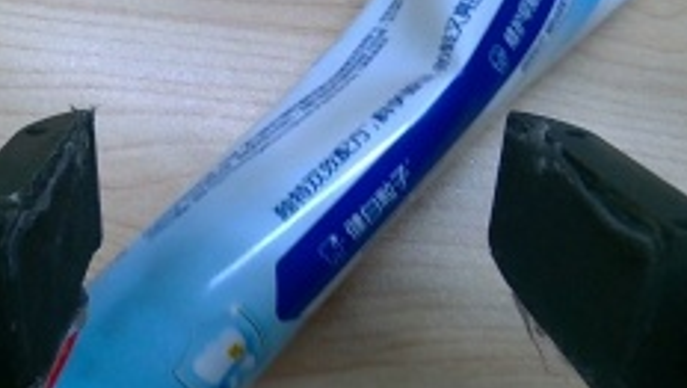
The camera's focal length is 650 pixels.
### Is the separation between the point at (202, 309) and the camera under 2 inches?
no

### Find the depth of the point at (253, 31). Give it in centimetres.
About 15.8 centimetres.

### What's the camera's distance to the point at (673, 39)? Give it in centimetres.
Somewhere near 16.3 centimetres.

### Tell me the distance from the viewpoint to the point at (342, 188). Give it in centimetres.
Roughly 11.7 centimetres.

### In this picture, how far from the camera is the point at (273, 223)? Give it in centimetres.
The point at (273, 223) sits about 11.2 centimetres away.

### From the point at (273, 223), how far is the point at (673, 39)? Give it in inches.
Just about 4.4 inches.

